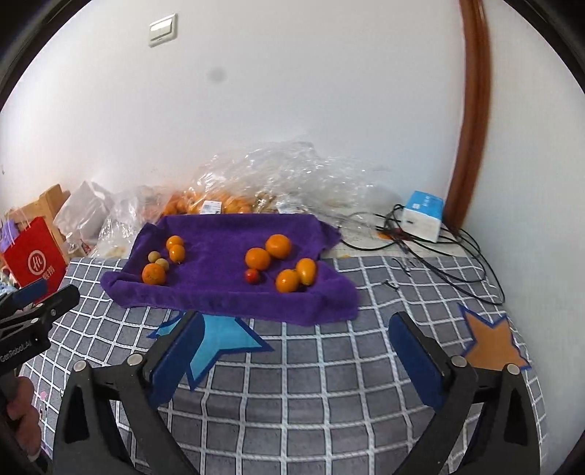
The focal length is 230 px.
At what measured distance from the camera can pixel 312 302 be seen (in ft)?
0.888

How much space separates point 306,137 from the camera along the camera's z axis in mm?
486

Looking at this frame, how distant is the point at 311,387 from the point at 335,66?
0.586 meters

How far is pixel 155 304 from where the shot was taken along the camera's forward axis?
27.9 cm

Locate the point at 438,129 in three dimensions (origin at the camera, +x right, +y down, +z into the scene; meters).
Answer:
(0.365, -0.307, 0.437)

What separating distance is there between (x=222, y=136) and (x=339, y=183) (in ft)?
1.004

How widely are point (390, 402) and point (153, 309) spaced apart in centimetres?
33.9

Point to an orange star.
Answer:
(491,344)

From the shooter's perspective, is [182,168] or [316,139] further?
[182,168]

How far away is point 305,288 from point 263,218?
18.0 cm

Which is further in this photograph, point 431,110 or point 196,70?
point 431,110

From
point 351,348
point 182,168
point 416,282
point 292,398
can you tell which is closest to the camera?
point 292,398

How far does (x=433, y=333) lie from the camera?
0.251 metres

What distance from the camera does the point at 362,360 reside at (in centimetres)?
23.4

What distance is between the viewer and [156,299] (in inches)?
10.85

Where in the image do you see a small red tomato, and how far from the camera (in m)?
(252, 275), 0.321 m

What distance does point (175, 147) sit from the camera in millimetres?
495

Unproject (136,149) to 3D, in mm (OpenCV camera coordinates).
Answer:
(-468, -290, 487)

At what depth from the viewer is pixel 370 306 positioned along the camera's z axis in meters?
0.298

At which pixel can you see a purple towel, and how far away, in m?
[227,296], 0.272 m
